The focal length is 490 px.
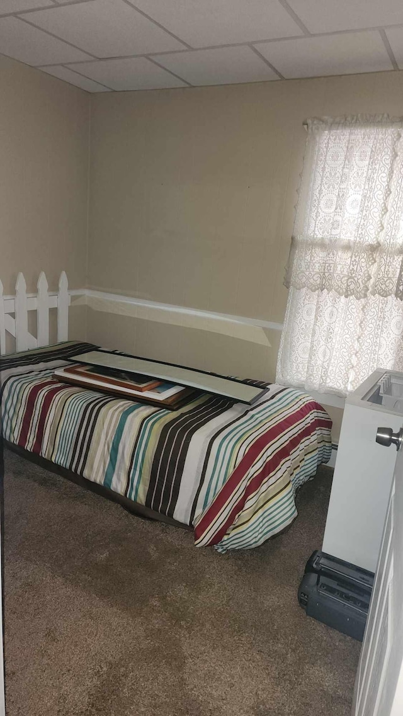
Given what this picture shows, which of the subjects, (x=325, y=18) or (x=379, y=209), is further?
(x=379, y=209)

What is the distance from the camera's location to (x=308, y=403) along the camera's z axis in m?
2.54

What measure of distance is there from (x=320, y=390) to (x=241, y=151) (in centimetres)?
152

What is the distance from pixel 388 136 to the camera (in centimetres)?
248

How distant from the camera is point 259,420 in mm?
2174

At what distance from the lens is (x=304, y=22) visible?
2.00m

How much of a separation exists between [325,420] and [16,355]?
5.94 feet

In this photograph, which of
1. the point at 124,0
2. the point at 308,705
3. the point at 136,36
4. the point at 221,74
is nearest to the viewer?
the point at 308,705

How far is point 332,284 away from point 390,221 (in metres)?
0.43

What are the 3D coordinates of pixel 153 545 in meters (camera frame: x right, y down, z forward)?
(-0.21, 0.80, 2.08)

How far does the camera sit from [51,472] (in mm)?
2572

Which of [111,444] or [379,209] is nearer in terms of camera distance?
[111,444]

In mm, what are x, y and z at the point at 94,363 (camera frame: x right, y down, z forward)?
(-591, 28, 2686)

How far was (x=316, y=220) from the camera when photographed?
2713mm

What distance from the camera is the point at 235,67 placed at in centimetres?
260

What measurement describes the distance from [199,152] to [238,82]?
0.45m

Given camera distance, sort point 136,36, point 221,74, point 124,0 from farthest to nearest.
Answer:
point 221,74 → point 136,36 → point 124,0

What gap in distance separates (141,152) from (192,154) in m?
0.40

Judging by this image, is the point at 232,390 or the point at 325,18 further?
the point at 232,390

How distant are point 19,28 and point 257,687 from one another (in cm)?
289

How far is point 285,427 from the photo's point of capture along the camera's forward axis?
2.19 metres

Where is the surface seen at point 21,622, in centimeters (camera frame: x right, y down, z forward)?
(-61, 89, 164)

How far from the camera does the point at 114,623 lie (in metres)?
1.66
